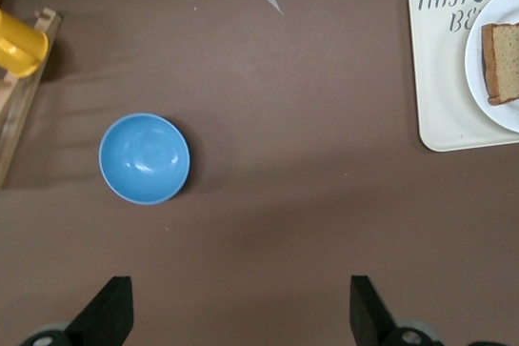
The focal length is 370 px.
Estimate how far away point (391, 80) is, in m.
0.56
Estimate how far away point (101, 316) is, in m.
0.12
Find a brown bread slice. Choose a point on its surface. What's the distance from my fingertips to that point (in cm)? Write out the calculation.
Where the fingertips would meet: at (242, 284), depth: about 16.4 cm
Brown bread slice: at (507, 42), depth: about 52.2 cm
Forward = object depth - fingertip depth = 52.2 - 16.4 = 35.8 cm
Right of the fingertips: about 35.5 cm
Down from the fingertips: about -20.8 cm
Straight-line distance = sqrt(forward^2 + right^2 + down^2) = sqrt(35.8^2 + 35.5^2 + (-20.8)^2) = 54.5 cm
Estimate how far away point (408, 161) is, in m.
0.57
